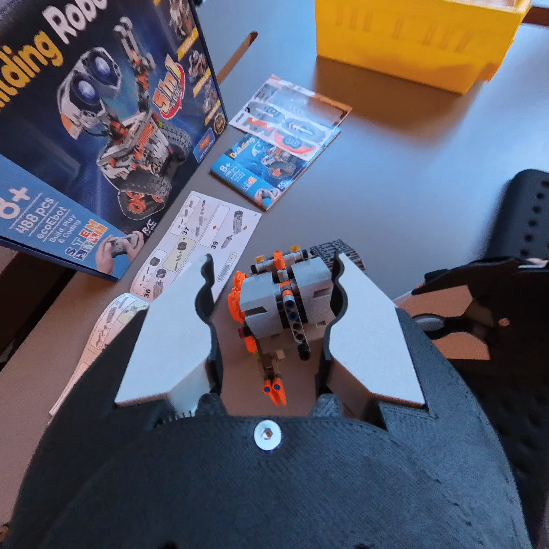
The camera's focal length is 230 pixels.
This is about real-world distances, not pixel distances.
Point (412,87) lies at a distance from point (276,348) of about 482 millimeters.
The camera sees the table at (416,193) at a depth of 328 millimeters.
From the table at (416,193) to the kit box at (98,124) it is 390 millimeters.
Point (305,22) and the grey-and-orange brick robot model at (279,309) are 610 millimeters apart.
The extra depth of the sticker sheet at (291,115) over the grey-and-orange brick robot model at (279,309) is 231 millimeters.
